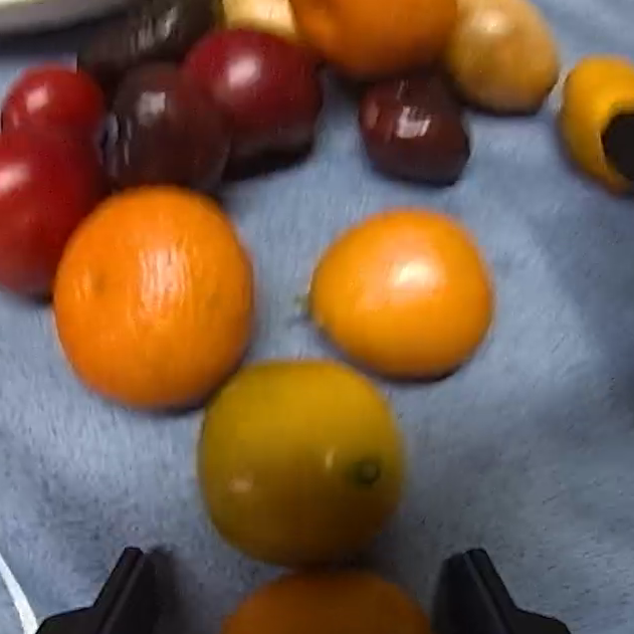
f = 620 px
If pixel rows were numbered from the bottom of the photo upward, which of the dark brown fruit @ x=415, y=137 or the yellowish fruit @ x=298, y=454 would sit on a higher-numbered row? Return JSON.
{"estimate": "the dark brown fruit"}
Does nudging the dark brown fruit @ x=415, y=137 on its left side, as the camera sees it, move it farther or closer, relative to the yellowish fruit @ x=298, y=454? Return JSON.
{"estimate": "farther"}
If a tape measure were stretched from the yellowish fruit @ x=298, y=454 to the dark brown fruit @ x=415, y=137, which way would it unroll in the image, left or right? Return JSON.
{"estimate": "right"}
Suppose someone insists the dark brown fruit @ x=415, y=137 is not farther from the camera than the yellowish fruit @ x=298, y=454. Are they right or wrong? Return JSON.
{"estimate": "wrong"}
